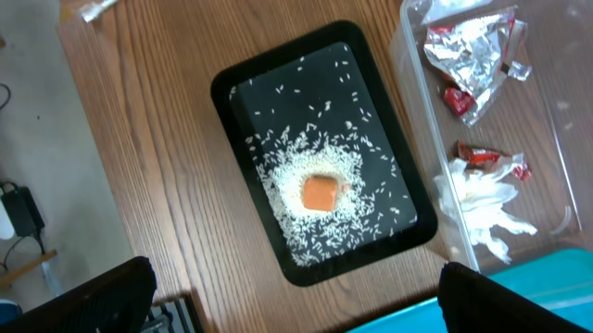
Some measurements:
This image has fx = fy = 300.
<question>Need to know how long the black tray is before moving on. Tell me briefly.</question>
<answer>Tip to tip, the black tray measures about 290 millimeters.</answer>
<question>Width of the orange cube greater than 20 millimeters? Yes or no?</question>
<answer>Yes.</answer>
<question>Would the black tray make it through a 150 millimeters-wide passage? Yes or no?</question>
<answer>No.</answer>
